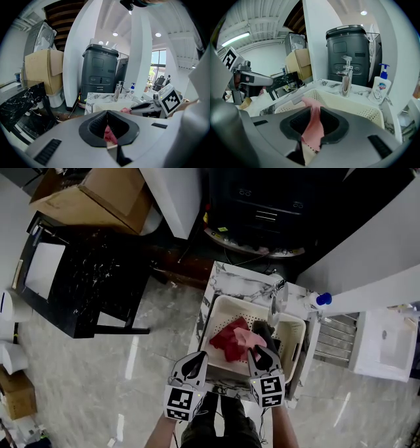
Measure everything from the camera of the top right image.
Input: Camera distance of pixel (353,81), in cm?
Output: 50.9 cm
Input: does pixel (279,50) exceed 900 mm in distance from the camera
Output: yep
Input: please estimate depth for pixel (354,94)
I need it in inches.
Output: 8.7 in
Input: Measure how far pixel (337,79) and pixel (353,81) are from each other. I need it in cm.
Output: 19.7 cm
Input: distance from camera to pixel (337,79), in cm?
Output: 62.7 cm
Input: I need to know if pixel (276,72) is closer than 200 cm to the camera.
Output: nope
